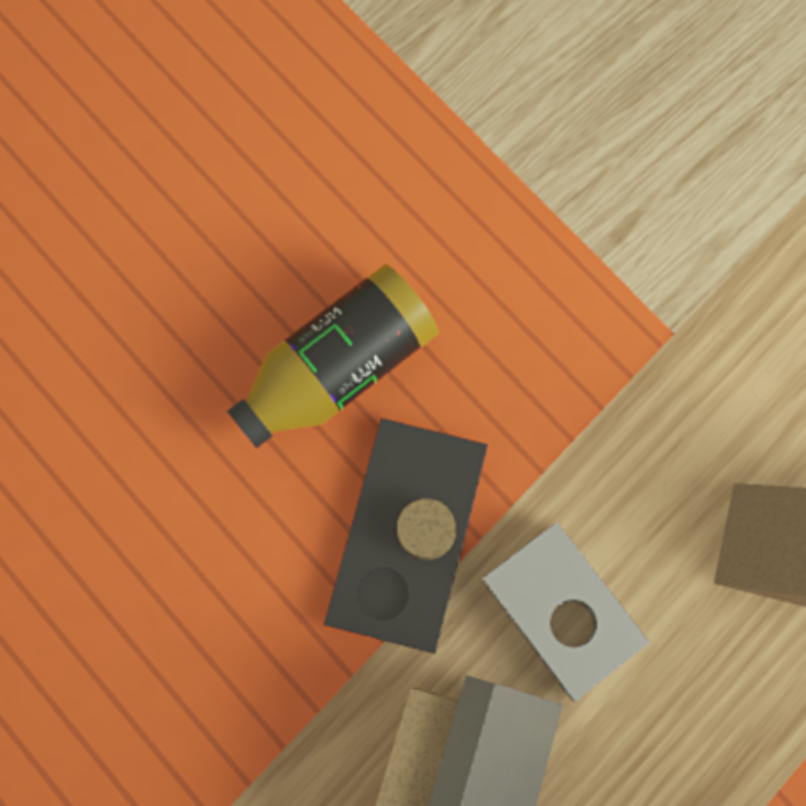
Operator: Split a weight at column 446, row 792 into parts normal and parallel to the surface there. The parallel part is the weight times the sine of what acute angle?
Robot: 30°
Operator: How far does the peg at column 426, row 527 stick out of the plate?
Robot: 18 millimeters
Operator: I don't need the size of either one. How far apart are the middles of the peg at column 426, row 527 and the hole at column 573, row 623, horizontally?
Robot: 105 millimeters
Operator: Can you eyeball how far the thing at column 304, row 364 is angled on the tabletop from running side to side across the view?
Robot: 39°
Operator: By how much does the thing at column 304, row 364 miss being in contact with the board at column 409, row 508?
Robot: 20 millimeters
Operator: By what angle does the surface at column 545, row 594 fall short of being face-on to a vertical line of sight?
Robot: 0°
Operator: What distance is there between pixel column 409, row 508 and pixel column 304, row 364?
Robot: 107 millimeters
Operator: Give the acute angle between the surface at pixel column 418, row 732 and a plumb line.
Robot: 90°
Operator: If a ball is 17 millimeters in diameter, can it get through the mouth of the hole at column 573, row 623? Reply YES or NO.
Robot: YES
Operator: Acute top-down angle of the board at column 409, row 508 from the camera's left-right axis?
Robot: 75°
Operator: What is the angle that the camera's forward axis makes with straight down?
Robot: 14°
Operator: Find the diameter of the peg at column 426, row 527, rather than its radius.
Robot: 35 millimeters
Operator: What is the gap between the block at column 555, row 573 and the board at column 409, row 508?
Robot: 17 millimeters
